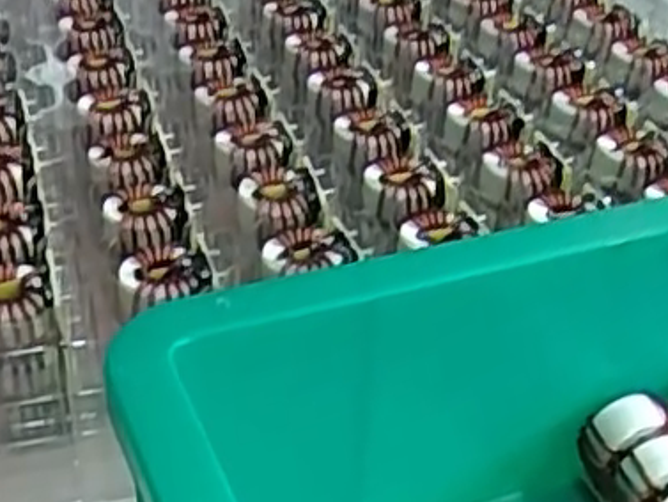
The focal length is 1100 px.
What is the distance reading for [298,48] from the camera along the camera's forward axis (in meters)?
0.415

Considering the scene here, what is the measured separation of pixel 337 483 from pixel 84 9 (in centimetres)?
24.7

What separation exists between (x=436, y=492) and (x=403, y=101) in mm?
150

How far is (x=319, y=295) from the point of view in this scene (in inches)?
9.19

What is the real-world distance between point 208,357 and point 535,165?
0.163 m

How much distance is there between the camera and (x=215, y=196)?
32.6 centimetres

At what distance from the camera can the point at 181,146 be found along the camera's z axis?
0.343 meters

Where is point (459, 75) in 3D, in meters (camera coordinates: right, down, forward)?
(0.046, -0.064, 0.401)

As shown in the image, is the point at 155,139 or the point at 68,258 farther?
the point at 155,139

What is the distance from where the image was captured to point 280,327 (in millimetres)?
231

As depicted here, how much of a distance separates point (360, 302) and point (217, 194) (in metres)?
0.104

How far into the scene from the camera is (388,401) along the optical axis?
0.846 feet

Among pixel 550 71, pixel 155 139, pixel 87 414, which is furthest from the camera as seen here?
pixel 550 71

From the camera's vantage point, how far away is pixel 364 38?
1.389 ft

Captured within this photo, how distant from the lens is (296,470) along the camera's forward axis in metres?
0.259

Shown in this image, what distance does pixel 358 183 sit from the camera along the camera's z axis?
0.339 metres

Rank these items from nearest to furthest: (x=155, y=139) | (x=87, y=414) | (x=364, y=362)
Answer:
(x=364, y=362) < (x=87, y=414) < (x=155, y=139)

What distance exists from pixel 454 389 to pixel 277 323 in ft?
0.184

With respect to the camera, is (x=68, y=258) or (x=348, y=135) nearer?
(x=68, y=258)

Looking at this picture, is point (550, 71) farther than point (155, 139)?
Yes

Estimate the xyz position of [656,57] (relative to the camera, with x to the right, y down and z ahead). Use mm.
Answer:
(123, -74, 422)

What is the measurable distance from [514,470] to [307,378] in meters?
0.075

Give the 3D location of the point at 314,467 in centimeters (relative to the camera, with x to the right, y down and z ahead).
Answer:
(-0.5, 5.1, 26.0)
